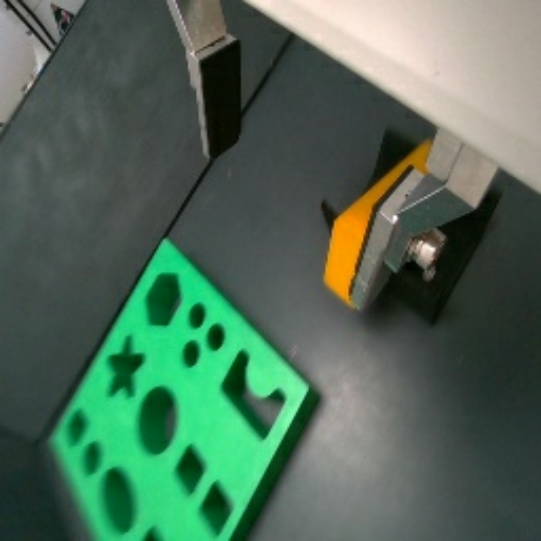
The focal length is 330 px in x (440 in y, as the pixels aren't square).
i need the depth for the spot at (436, 328)
A. 1201 mm
B. 319 mm
C. 619 mm
D. 2330 mm
B
whats closer to the camera the spot at (324, 392) or the spot at (345, 140)
A. the spot at (324, 392)
B. the spot at (345, 140)
A
Say how far the spot at (241, 163) is from the spot at (324, 392).
A. 77 mm
B. 257 mm
C. 140 mm
B
How far does the camera sit from the spot at (170, 66)?
A. 441 mm
B. 704 mm
A
between the spot at (252, 267) and the spot at (468, 222) which is further from camera
A. the spot at (468, 222)
B. the spot at (252, 267)
B
So how far is the spot at (345, 140) from the spot at (436, 328)?
A. 62 mm
B. 199 mm
C. 111 mm
B
how far apart the spot at (468, 222) and the spot at (170, 66)
A. 388 mm
B. 183 mm
A
Camera distance of the spot at (241, 163)?
A. 462 mm
B. 301 mm
A
